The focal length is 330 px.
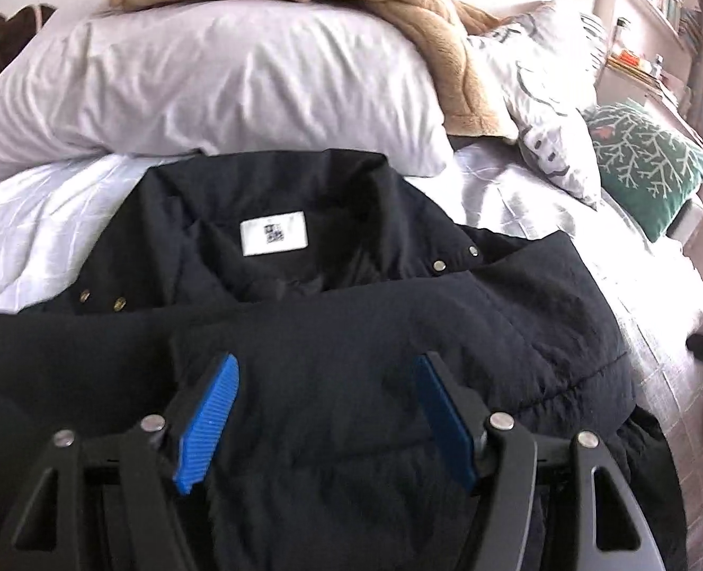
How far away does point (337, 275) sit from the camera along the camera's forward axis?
0.939 feet

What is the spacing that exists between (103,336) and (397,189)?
290 mm

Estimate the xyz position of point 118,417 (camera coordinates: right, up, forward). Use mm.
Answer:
(-155, -91, 166)

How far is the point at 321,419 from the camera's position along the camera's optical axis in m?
0.171

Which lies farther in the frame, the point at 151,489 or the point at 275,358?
the point at 275,358

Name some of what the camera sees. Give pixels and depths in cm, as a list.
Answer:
- plump white pillow (212, 83): 28.8 cm
- big black padded jacket (317, 323): 20.9 cm

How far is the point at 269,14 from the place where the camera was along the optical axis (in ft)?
0.935

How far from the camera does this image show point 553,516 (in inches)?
2.41

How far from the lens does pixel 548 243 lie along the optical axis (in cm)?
30.6

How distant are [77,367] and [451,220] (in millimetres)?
369

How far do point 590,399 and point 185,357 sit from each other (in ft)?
1.000

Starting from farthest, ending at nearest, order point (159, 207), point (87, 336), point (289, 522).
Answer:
point (159, 207)
point (87, 336)
point (289, 522)

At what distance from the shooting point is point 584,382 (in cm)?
20.8

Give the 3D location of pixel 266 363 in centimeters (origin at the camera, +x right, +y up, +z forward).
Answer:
(-5.0, -4.7, 18.6)

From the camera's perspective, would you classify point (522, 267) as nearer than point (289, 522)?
No

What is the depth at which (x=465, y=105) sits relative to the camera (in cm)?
34.8

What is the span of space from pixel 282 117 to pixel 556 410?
0.380 meters

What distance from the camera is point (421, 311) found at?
0.222 meters
